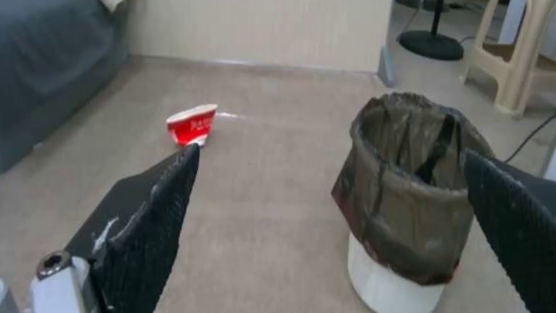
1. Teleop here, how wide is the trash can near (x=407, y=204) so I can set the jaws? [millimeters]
I'd put it at 240 millimeters.
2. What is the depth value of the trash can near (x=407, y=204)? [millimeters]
Its depth is about 465 millimeters.
